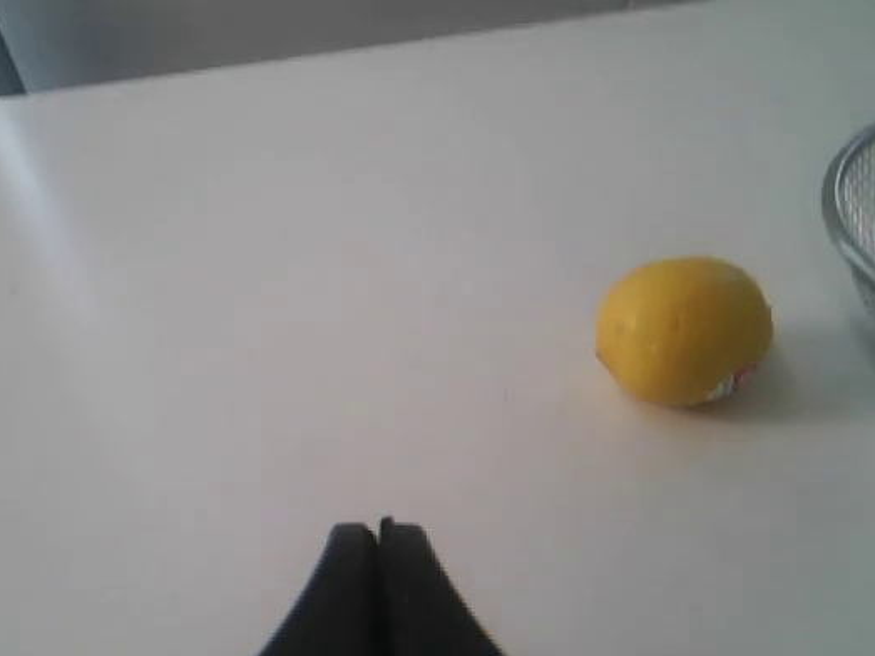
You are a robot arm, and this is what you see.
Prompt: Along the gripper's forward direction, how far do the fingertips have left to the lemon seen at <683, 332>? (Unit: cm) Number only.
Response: 17.8

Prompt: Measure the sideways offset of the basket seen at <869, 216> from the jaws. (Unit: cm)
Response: 20.9 to the right

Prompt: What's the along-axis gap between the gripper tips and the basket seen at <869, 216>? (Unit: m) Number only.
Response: 0.248

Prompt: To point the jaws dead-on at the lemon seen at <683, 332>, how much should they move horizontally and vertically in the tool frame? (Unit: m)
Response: 0.111 to the right / 0.020 down

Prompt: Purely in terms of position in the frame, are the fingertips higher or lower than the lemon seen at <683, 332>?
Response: lower

